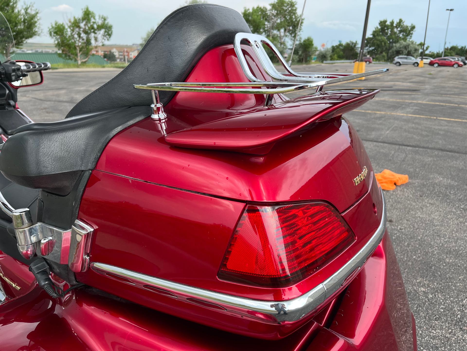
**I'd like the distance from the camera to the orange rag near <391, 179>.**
Its depth is about 246.2cm.

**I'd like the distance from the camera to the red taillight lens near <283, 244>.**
Its depth is about 65.9cm.

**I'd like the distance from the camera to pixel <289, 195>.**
Its depth is about 66.0cm.

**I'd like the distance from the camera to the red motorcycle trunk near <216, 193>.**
Its depth is about 65.2cm.

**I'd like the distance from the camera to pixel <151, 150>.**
Its depth is about 71.4cm.

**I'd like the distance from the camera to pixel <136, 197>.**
Its depth is about 70.0cm.

